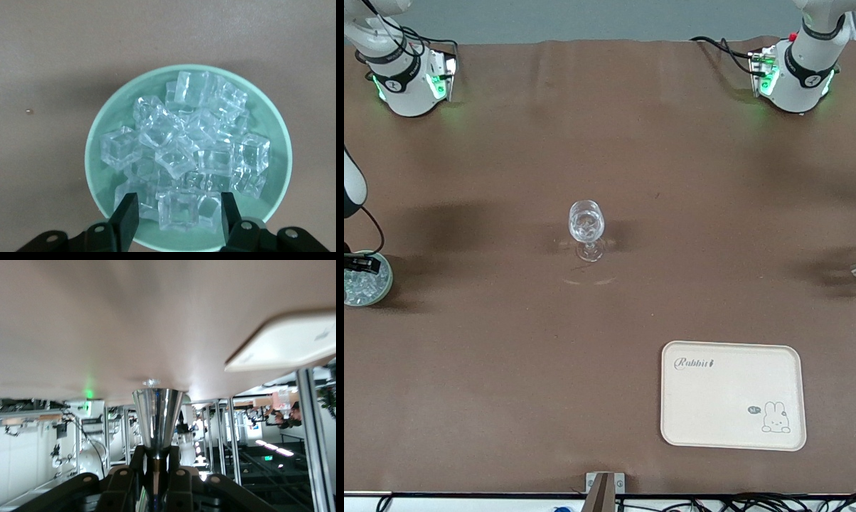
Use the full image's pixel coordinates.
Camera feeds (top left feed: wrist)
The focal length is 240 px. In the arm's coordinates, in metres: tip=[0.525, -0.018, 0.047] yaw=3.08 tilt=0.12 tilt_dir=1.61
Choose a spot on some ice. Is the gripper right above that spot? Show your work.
Ice: at (187, 153)
Spot straight below the gripper: (179, 196)
Error right in the picture ≈ 0.007 m
Error up in the picture ≈ 0.031 m
Picture right, in the arm's axes = (cos(yaw), sin(yaw)) = (cos(3.08), sin(3.08)) = (-0.998, 0.062)
Picture up, in the arm's axes = (-sin(yaw), cos(yaw)) = (-0.062, -0.998)
Move = error right × picture right + error up × picture up = 0.007 × (-0.998, 0.062) + 0.031 × (-0.062, -0.998) = (-0.009, -0.031) m
New position = tip + move = (0.525, -0.018) + (-0.009, -0.031) = (0.516, -0.049) m
Distance to move = √((-0.009)² + (-0.031)²) = 0.032 m
Lined up (within 0.02 m)? 0.032 ≥ 0.02, so no
